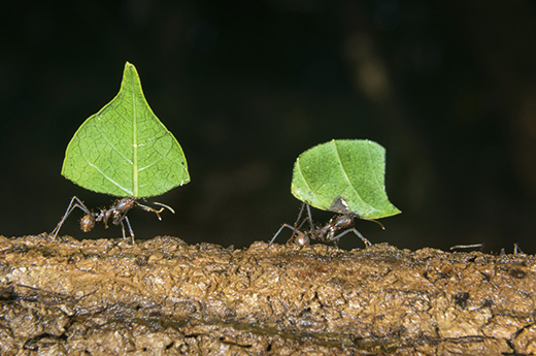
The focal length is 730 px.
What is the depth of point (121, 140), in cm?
9.5
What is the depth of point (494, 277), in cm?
8.5
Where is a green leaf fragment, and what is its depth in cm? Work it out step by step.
Pixel: (126, 148)
Edges: (88, 119), (176, 186)
Size in pixels = √((176 - 88)² + (186 - 119)²) = 111 px
True size ≈ 1.4 cm
Depth = focal length × true size / size in pixels = 730 × 1.4 / 111 = 9.2 cm
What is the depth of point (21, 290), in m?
0.084
